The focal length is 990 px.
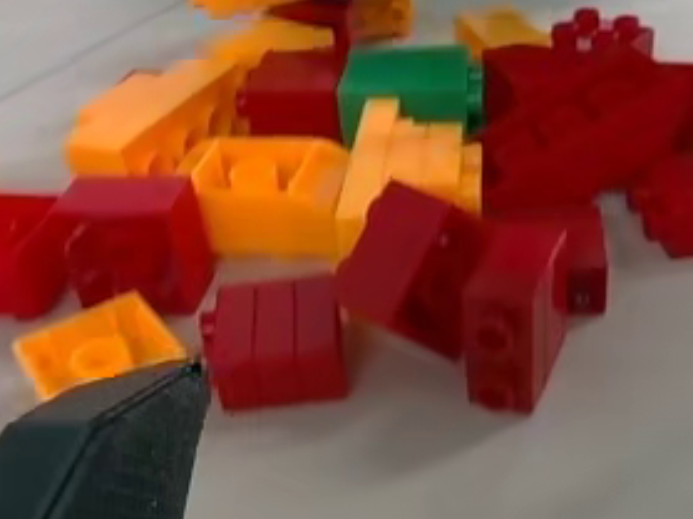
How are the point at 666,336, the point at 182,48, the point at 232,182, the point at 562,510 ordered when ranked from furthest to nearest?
the point at 182,48, the point at 232,182, the point at 666,336, the point at 562,510

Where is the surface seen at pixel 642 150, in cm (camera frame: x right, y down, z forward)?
(8.3, -3.1, 27.1)

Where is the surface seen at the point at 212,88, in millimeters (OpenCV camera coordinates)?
(-41, -53, 319)

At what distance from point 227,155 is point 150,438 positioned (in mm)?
209

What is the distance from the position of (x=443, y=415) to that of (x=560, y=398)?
0.027 meters

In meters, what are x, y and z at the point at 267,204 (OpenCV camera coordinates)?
(-0.020, -0.014, 0.267)

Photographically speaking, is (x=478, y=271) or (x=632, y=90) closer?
(x=478, y=271)

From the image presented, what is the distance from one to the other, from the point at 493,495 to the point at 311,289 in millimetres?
70

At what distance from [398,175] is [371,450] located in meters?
0.078

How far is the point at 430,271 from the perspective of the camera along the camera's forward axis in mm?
217

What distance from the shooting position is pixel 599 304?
237mm

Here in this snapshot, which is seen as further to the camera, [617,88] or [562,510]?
[617,88]

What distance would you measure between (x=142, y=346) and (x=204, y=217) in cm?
4.9

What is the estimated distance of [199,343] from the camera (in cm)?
25.3

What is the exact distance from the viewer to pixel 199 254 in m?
0.268

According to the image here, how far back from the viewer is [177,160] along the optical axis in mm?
309

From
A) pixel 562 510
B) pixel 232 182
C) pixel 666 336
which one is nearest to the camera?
pixel 562 510

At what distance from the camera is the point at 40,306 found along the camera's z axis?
26.3cm

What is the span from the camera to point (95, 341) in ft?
0.780

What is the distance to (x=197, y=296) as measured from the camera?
0.266 meters

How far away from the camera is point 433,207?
219 mm

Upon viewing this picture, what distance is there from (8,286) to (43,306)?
0.033ft

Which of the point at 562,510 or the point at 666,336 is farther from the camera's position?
the point at 666,336
